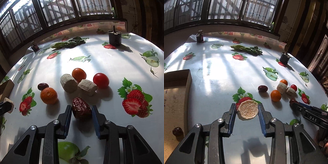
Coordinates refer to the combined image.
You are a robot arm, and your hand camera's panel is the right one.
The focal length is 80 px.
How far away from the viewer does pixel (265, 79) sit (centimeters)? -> Roughly 28.9 cm.
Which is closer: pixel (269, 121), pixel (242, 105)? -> Pixel (269, 121).
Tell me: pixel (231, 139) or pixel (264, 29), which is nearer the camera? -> Pixel (231, 139).
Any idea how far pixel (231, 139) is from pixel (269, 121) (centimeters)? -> Roughly 10.9 cm.
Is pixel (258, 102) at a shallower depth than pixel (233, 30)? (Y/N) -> Y.
